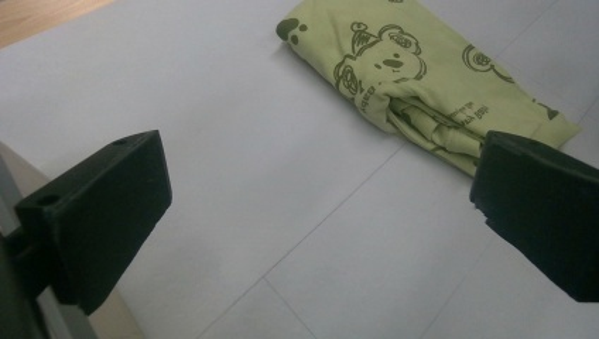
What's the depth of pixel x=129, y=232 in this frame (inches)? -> 2.8 in
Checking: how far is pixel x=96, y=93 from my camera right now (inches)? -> 9.9 in
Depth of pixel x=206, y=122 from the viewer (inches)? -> 9.6 in
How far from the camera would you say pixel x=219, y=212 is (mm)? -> 212 mm
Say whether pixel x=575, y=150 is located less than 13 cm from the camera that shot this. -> no
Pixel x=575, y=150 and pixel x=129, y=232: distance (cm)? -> 33.0 cm
